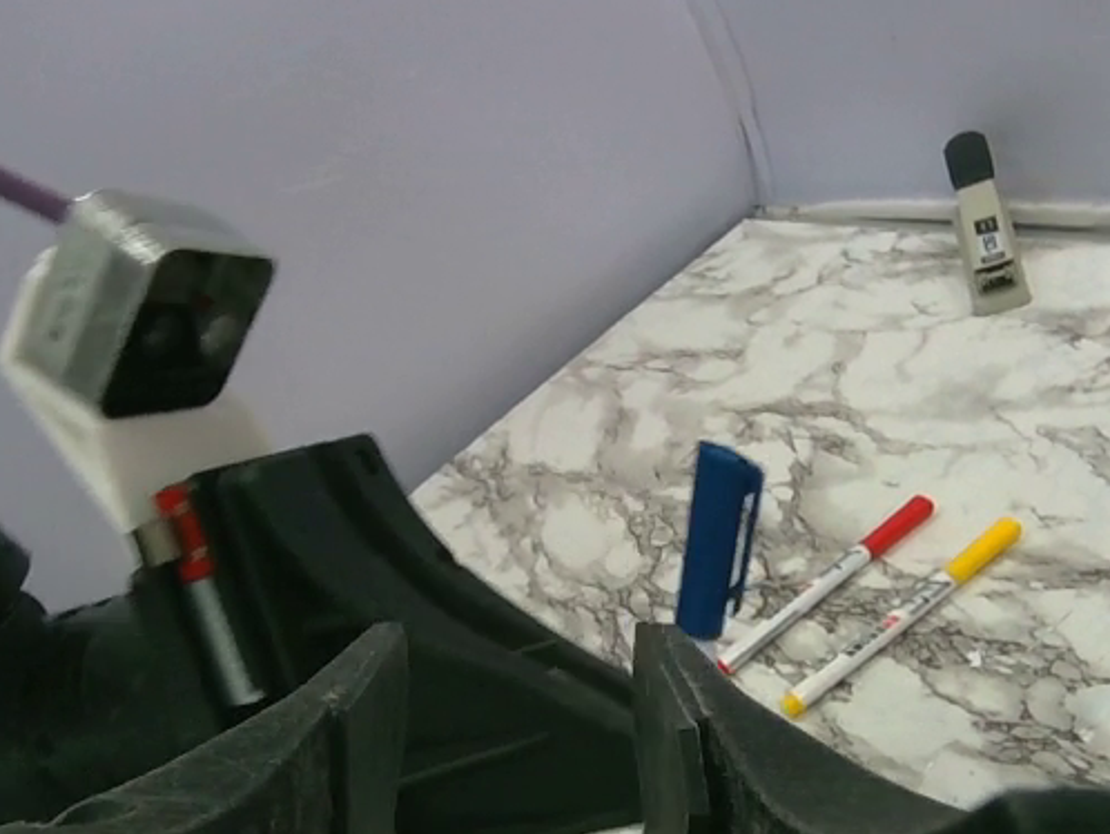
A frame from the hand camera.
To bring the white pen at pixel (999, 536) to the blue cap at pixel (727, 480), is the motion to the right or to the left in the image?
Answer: left
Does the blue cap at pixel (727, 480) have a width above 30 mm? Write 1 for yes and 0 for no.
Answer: 0
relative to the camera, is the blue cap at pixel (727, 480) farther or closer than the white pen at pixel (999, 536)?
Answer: closer
